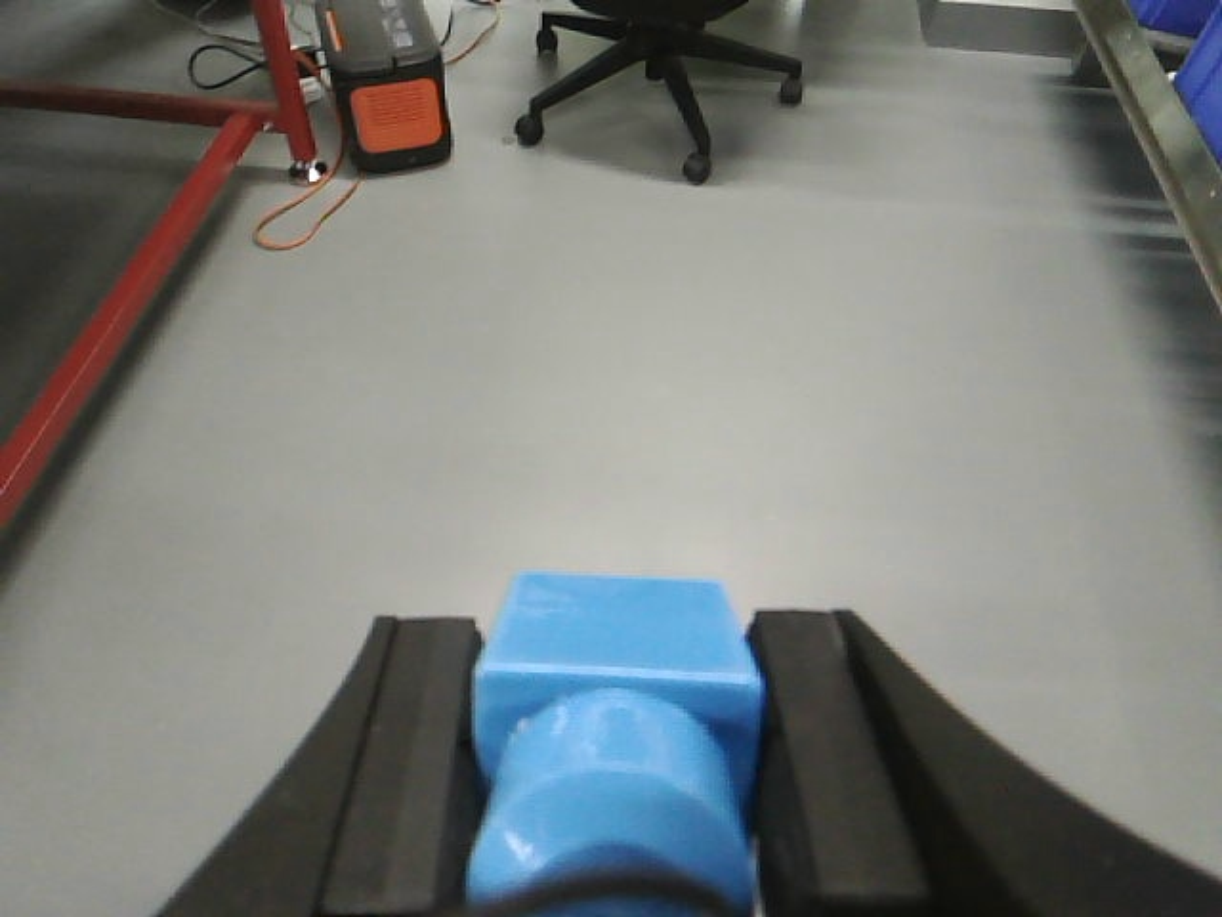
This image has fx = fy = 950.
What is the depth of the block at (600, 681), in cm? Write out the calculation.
Real size ~ 3.2 cm
Endpoints: (480, 658), (761, 712)
Size in the image = sqrt((761 - 480)**2 + (712 - 658)**2) = 286 px
Depth = focal length * real size / size in the image = 950 * 3.2 / 286 = 10.6 cm
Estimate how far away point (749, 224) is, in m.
1.869
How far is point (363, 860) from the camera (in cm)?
8.4
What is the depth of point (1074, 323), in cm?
170.4
